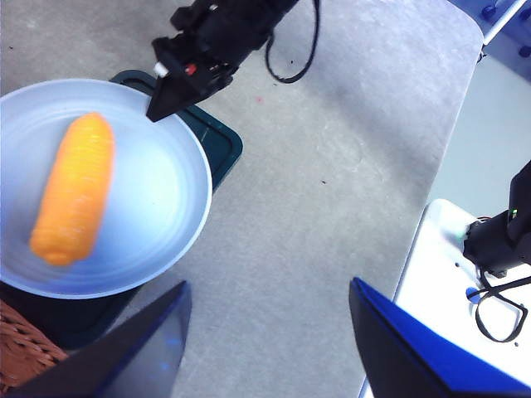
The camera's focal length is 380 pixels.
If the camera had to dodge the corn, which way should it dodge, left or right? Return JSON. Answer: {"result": "right"}
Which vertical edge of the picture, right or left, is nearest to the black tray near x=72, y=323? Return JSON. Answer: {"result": "left"}
